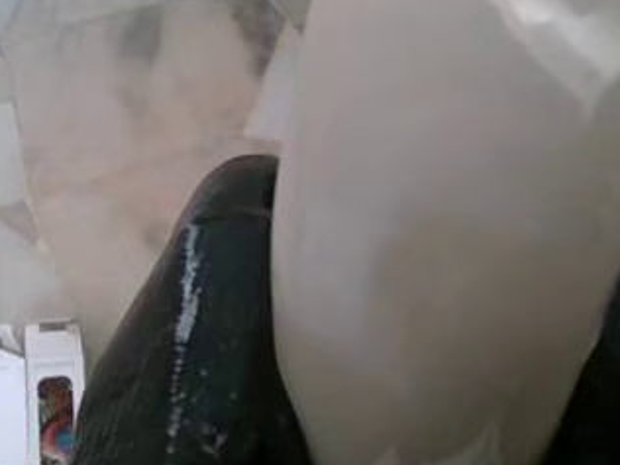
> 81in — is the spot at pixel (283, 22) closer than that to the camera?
Yes
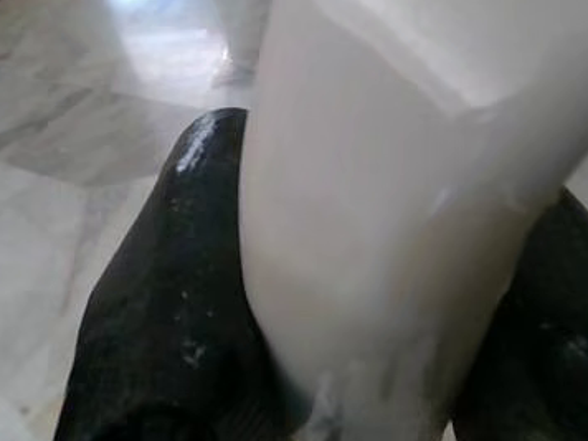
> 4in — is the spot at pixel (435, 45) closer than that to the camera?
Yes
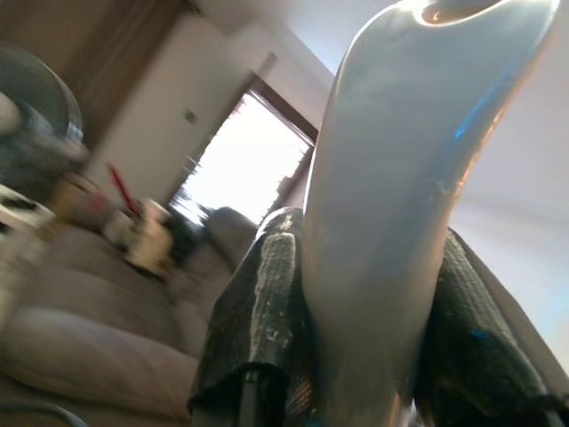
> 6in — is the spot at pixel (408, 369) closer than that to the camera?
Yes
